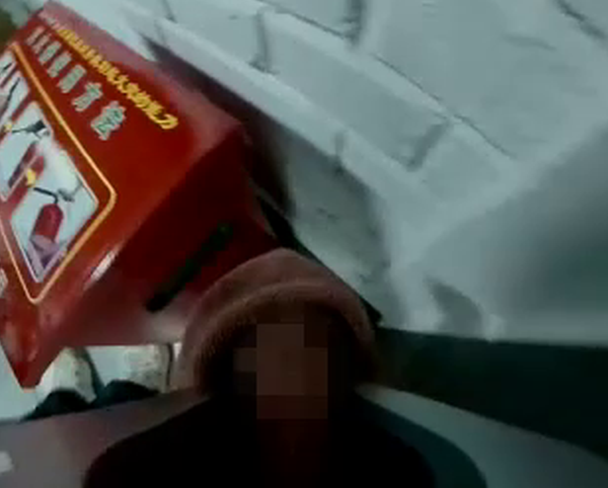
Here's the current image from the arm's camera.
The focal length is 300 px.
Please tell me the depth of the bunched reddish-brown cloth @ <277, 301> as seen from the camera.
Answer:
3.6 in.
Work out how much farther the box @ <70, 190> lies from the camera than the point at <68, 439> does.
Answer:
3.4 in.
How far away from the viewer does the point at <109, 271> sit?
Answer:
4.9 in.
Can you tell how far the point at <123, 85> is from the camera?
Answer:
5.8 in.
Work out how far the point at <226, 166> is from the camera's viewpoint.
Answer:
5.4 in.
